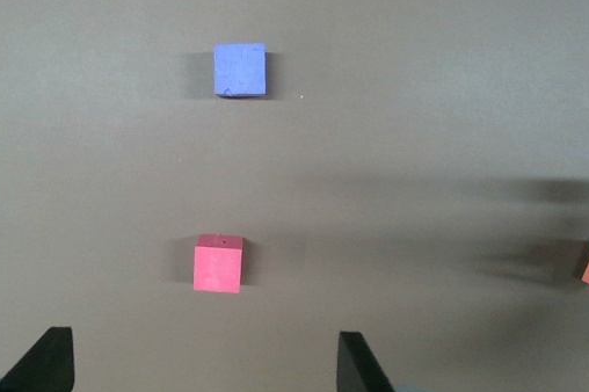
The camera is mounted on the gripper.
1. In this photo, is the gripper on the right or the left side of the purple-blue cube seen at 239,60?
left
2. in the picture, is the pinkish-red cube seen at 219,252 down or up relative to the purple-blue cube seen at 239,60?
down
